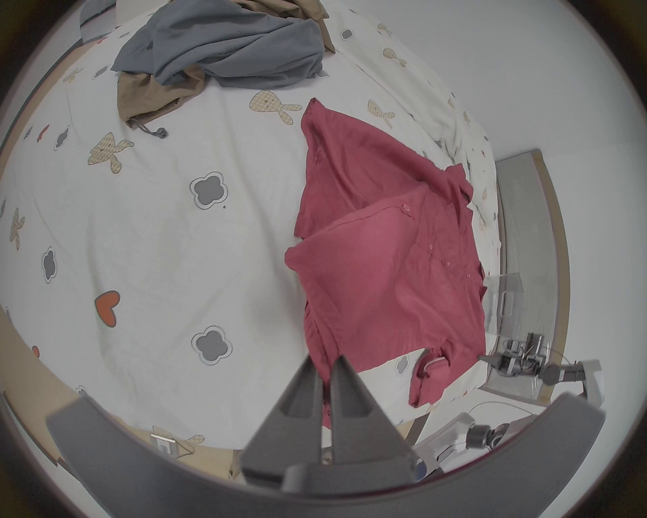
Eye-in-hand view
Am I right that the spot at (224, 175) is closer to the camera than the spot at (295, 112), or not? Yes.
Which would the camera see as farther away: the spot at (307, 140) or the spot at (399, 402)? spot at (399, 402)
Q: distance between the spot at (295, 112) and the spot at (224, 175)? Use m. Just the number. 0.166
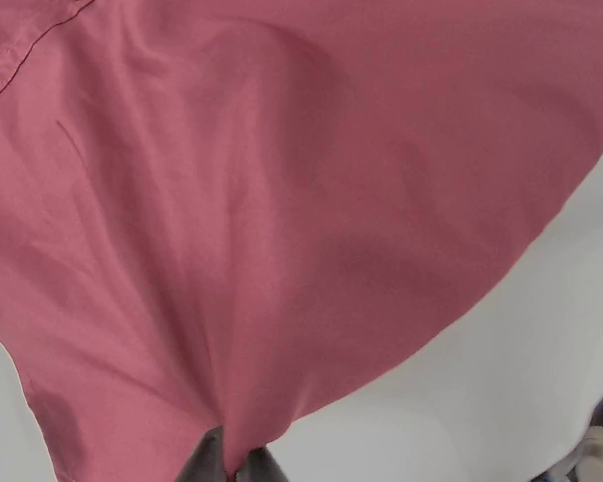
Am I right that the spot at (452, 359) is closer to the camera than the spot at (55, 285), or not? No.
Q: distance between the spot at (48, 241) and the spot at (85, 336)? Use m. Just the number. 0.044
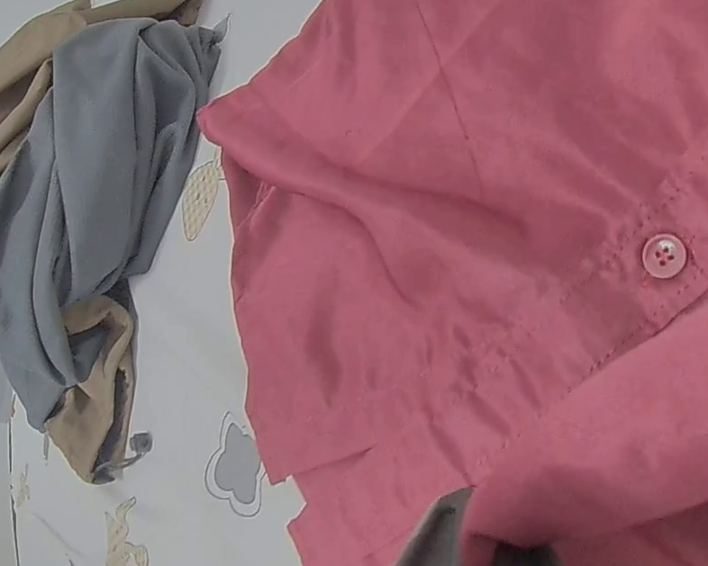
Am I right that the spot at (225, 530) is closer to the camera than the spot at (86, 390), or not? Yes.
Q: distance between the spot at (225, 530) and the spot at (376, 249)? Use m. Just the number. 0.157
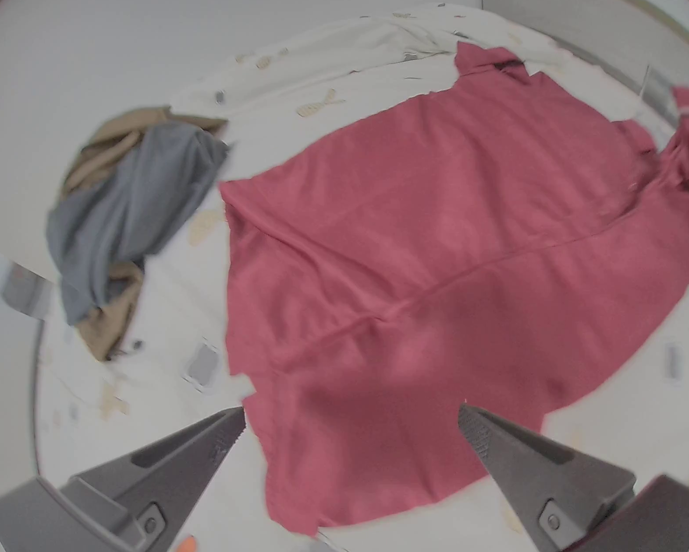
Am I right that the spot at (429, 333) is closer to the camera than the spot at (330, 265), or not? Yes.
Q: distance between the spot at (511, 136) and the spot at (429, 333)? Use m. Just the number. 0.244
